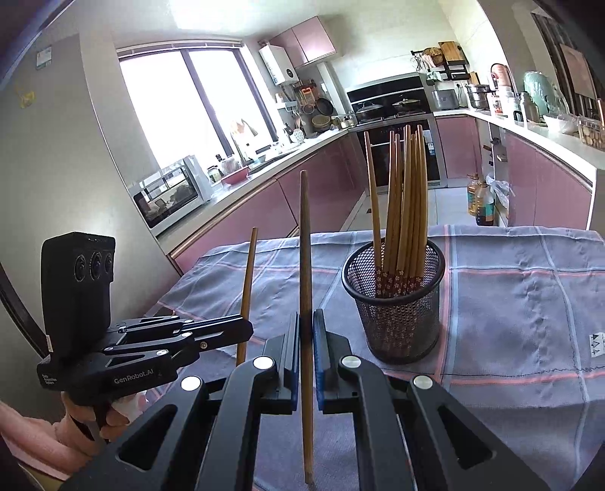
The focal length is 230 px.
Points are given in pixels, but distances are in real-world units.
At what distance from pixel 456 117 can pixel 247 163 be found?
1.906m

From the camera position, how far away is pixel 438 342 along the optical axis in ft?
0.649

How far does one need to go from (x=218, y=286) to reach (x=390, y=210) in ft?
1.260

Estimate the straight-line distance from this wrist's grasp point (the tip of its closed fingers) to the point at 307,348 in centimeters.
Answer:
1.8

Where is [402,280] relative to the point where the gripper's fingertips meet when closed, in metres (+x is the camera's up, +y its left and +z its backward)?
(0.020, -0.088, -0.067)

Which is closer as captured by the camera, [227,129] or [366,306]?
[366,306]

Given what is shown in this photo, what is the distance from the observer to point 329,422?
0.575 feet

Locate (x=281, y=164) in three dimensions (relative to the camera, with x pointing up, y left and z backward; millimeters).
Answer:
(547, 130, -1232)

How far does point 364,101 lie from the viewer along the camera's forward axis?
6.738 feet

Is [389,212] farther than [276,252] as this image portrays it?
No

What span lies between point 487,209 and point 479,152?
69.7cm

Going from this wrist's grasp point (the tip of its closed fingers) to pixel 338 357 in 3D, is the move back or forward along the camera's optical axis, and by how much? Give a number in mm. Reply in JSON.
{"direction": "back", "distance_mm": 44}

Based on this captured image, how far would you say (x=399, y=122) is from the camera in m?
1.790

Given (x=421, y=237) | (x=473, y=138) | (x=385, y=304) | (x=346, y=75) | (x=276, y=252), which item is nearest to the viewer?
(x=385, y=304)

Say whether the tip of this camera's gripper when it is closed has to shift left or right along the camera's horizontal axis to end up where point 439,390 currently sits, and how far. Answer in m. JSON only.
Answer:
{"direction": "right", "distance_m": 0.045}

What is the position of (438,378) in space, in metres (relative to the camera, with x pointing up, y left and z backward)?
(-0.107, -0.123, -0.166)

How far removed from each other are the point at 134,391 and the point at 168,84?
2044 millimetres

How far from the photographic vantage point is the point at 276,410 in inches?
2.68

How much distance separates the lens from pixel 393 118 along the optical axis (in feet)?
5.930

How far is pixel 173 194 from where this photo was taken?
0.880 meters

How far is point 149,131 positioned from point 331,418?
5.732 feet

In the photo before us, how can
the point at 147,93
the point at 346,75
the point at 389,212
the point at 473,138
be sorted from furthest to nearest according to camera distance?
the point at 346,75 → the point at 473,138 → the point at 147,93 → the point at 389,212

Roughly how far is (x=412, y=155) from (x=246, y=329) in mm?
209

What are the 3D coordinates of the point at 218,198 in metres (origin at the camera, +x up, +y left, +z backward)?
(0.284, 0.386, -0.973)

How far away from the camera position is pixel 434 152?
5.907 feet

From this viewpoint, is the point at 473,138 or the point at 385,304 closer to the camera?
the point at 385,304

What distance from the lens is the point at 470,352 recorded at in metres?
0.169
